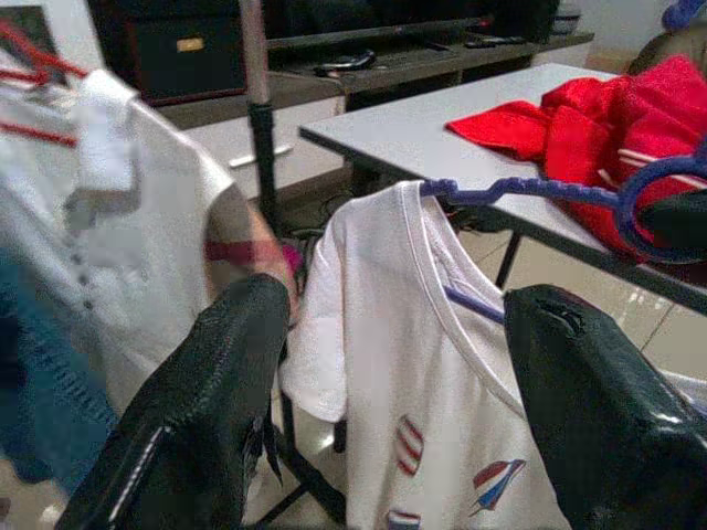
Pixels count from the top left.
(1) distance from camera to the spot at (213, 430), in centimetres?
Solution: 6.3 cm
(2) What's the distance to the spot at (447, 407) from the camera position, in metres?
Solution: 0.326 m
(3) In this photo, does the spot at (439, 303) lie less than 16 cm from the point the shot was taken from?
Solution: no
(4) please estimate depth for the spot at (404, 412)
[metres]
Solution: 0.362 m
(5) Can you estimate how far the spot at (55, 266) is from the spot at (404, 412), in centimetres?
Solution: 35.8 cm
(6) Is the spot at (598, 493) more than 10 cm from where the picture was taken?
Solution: no
